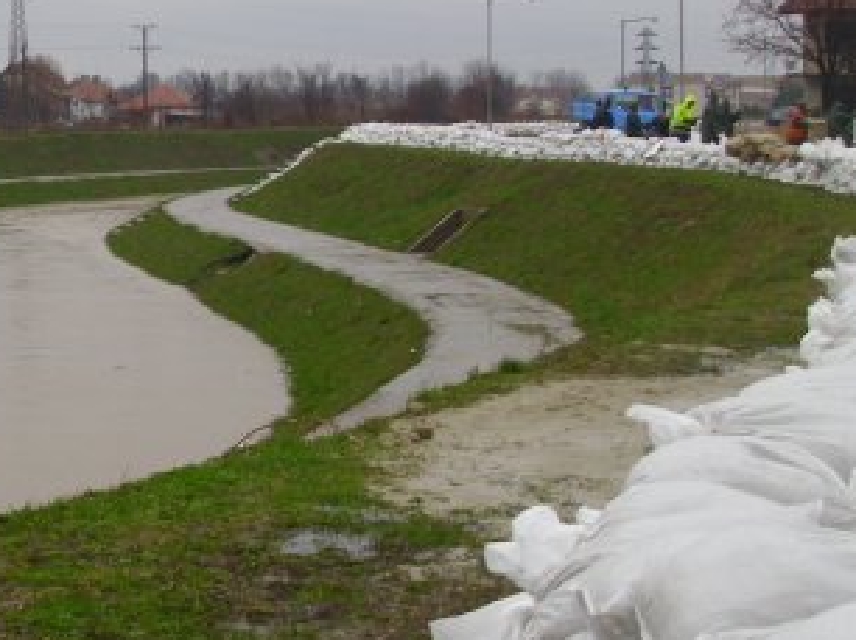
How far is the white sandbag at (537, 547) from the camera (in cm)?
560.2
